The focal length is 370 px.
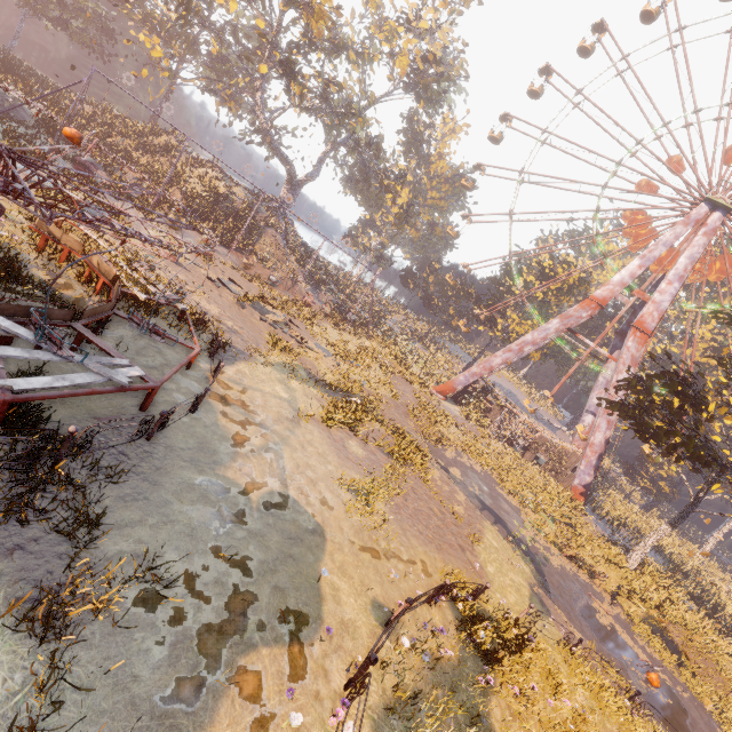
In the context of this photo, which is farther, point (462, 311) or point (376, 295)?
point (376, 295)

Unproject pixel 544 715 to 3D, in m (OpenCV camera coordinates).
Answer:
(4.57, 8.92, 9.34)

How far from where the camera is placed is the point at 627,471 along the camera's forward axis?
50.1 metres

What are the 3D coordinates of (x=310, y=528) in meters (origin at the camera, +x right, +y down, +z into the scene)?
(-1.48, 4.36, 9.78)

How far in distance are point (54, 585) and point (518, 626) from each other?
1227 centimetres

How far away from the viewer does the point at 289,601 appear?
25.1 feet

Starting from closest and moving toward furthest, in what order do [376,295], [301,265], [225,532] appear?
[225,532] < [301,265] < [376,295]

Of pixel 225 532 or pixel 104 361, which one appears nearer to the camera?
pixel 225 532

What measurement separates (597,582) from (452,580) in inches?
607

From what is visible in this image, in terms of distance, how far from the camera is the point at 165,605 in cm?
615

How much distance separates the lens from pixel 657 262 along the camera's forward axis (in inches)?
1304

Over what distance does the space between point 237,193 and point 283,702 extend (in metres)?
38.5

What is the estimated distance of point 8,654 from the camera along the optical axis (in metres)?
4.61

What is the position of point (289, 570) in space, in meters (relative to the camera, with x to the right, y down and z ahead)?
(-1.72, 4.62, 8.27)

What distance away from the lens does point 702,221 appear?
104 ft

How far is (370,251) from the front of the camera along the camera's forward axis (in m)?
68.5

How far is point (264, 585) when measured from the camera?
24.9 ft

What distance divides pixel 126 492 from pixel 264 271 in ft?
101

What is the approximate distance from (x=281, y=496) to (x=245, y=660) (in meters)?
4.16

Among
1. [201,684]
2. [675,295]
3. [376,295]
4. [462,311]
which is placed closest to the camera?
[201,684]

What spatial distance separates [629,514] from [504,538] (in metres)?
36.5

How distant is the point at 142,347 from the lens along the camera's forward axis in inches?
472

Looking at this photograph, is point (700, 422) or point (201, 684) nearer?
point (201, 684)
